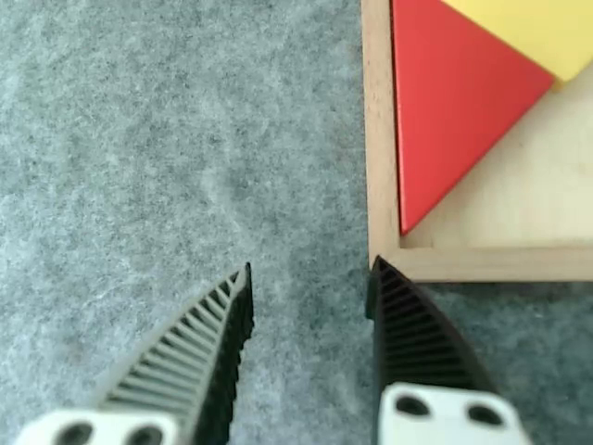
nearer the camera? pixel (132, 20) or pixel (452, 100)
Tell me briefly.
Pixel (452, 100).
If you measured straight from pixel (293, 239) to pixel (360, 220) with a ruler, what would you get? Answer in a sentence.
It comes to 2.5 cm.
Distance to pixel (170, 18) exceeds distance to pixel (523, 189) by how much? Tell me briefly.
Approximately 4.2 cm.
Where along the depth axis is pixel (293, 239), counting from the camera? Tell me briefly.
Roughly 15.0 cm.
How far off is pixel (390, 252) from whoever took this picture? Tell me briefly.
Around 13.3 cm.
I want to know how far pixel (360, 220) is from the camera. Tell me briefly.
Somewhere near 14.7 cm.
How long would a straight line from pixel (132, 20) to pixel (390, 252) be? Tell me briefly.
~14.7 cm
